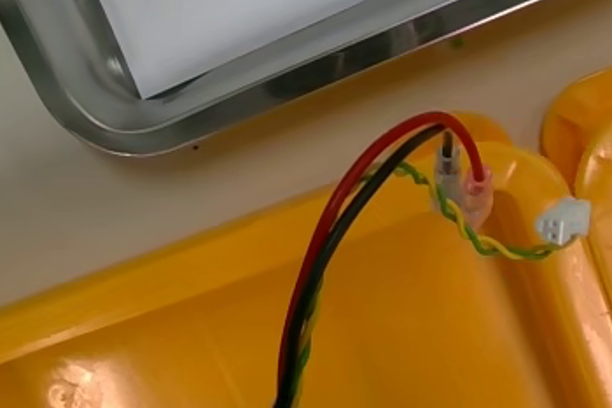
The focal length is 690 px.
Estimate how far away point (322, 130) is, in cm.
27.5
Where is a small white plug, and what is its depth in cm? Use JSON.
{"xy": [565, 221], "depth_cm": 19.6}
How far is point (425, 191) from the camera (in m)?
0.206
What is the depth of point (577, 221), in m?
0.196
